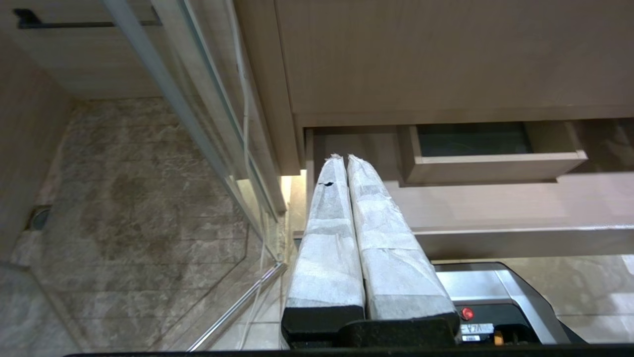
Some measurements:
In this image, the depth of the point at (297, 70) is roughly 22.3 inches.
Along the camera's viewing axis, the point at (191, 172) is 43.9 inches out.
Along the optical axis, the point at (45, 210) lies beyond the point at (423, 46) by 20.9 inches.
A straight line from the point at (191, 172) to the point at (52, 206) would be 18.6 inches long.
The camera sees the point at (52, 206) at a depth of 42.0 inches.
From the lens, the point at (457, 153) is about 36.0 inches away.
The point at (423, 46) lies at a distance from the point at (171, 186) of about 36.0 inches.
